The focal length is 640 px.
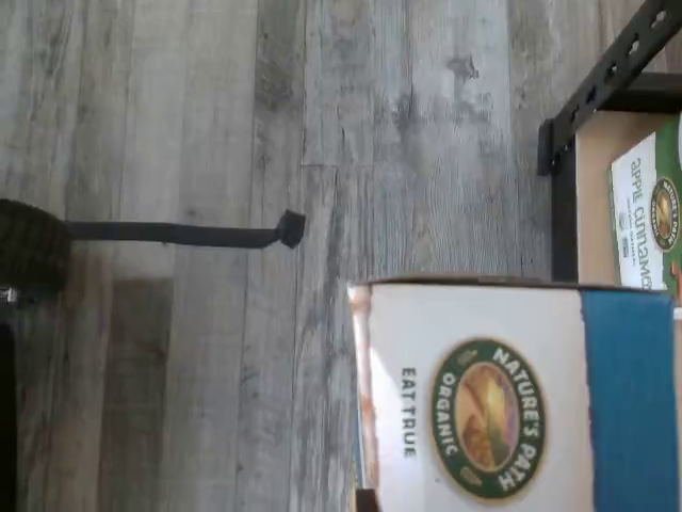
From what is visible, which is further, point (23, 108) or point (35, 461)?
point (23, 108)

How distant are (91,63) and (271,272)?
0.903 ft

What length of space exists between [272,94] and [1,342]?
0.337m

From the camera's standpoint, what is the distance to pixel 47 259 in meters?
0.483

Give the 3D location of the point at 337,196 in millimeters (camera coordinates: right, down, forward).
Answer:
(-12, -66, 601)

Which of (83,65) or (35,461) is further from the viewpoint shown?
(83,65)

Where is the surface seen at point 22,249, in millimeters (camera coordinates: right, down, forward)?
(-232, -13, 459)

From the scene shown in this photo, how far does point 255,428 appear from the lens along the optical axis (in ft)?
1.848

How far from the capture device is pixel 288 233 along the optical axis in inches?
23.41

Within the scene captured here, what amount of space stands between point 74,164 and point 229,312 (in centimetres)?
20.8

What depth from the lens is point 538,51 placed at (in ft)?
2.054

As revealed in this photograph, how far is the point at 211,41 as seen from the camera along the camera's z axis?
2.079 feet

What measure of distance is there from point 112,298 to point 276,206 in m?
0.171

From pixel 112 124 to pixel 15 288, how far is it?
0.670 ft

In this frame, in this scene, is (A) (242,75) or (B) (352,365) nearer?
(B) (352,365)

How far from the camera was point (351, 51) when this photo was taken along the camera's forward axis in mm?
629

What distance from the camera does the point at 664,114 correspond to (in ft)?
1.729

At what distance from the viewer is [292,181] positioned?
60.6 centimetres

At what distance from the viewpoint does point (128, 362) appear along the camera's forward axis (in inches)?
22.74

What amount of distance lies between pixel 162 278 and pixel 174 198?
0.077m

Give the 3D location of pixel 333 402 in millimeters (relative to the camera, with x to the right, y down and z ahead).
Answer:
(-15, 119, 565)
